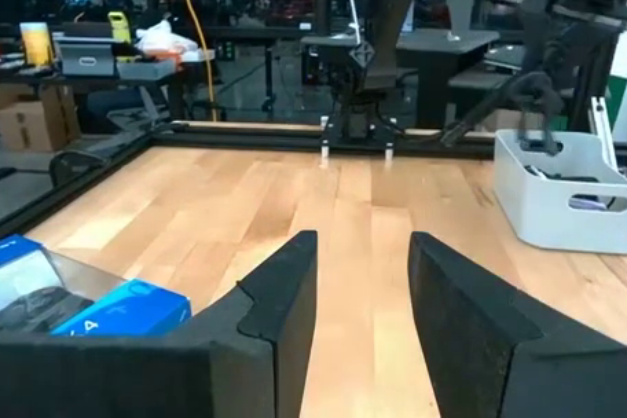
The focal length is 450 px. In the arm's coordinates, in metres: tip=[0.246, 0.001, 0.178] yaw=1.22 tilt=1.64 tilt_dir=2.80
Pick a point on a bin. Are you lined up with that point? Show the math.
Bin: pixel (574, 191)
Spot straight below the gripper: below the picture
Gap right in the picture ≈ 0.244 m
Gap up in the picture ≈ 0.327 m
Picture right, in the arm's axes = (cos(yaw), sin(yaw)) = (cos(1.22), sin(1.22)) = (0.344, 0.939)
Picture up, in the arm's axes = (-sin(yaw), cos(yaw)) = (-0.939, 0.344)
Move = gap right × picture right + gap up × picture up = 0.244 × (0.344, 0.939) + 0.327 × (-0.939, 0.344) = (-0.223, 0.342) m
New position = tip + move = (0.246, 0.001) + (-0.223, 0.342) = (0.023, 0.343) m
Distance to move = √((-0.223)² + 0.342²) = 0.408 m
Lined up (within 0.02 m)? 0.408 ≥ 0.02, so no
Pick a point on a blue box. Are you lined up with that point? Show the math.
Blue box: pixel (17, 301)
Spot straight below the gripper: below the picture
Gap right in the picture ≈ -0.231 m
Gap up in the picture ≈ 0.182 m
Picture right, in the arm's axes = (cos(yaw), sin(yaw)) = (cos(1.22), sin(1.22)) = (0.344, 0.939)
Picture up, in the arm's axes = (-sin(yaw), cos(yaw)) = (-0.939, 0.344)
Move = gap right × picture right + gap up × picture up = -0.231 × (0.344, 0.939) + 0.182 × (-0.939, 0.344) = (-0.250, -0.154) m
New position = tip + move = (0.246, 0.001) + (-0.250, -0.154) = (-0.004, -0.153) m
Distance to move = √((-0.250)² + (-0.154)²) = 0.294 m
Lined up (within 0.02 m)? 0.294 ≥ 0.02, so no
